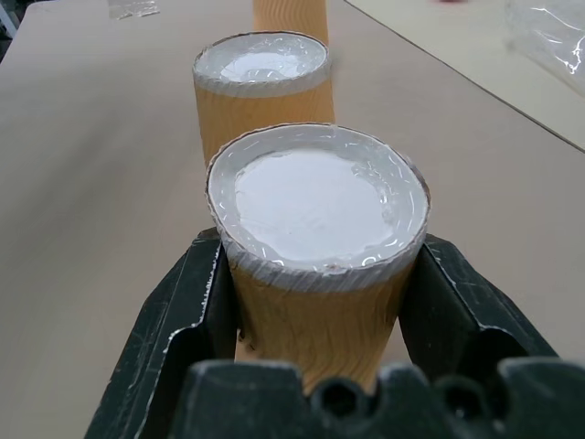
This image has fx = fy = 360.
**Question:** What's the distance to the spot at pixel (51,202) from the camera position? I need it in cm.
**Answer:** 23.8

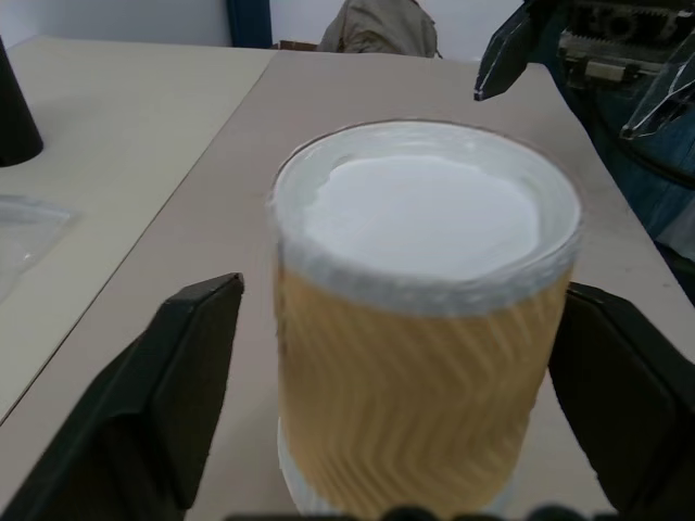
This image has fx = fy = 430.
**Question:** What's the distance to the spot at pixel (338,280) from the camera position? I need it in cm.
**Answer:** 7.1

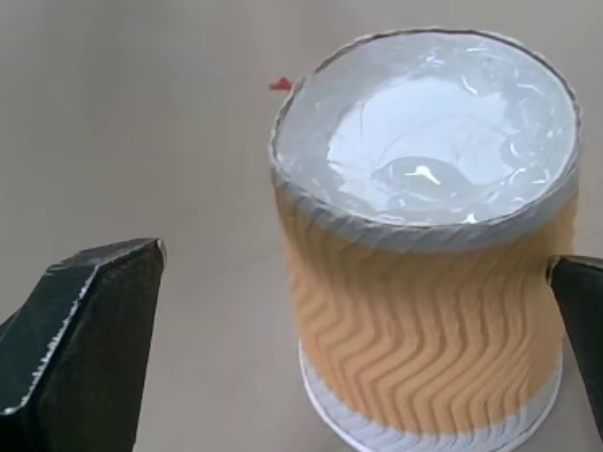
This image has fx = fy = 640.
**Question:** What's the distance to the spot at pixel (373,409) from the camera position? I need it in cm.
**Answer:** 14.9

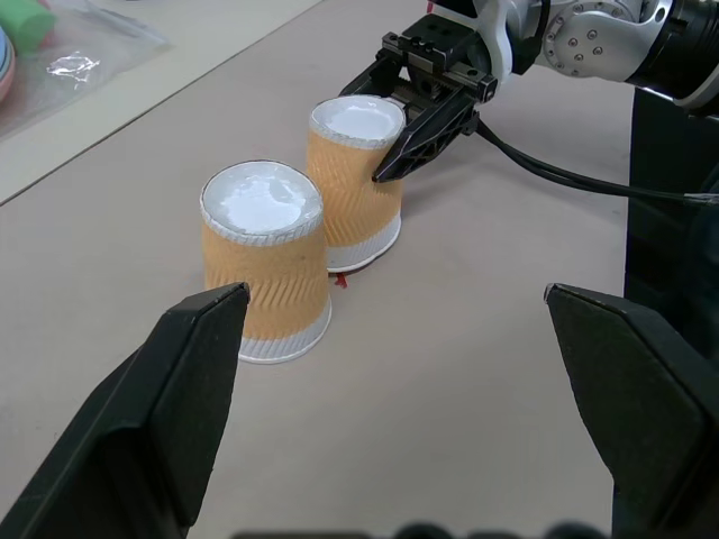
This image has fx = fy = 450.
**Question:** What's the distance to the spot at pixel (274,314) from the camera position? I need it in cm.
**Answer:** 21.5

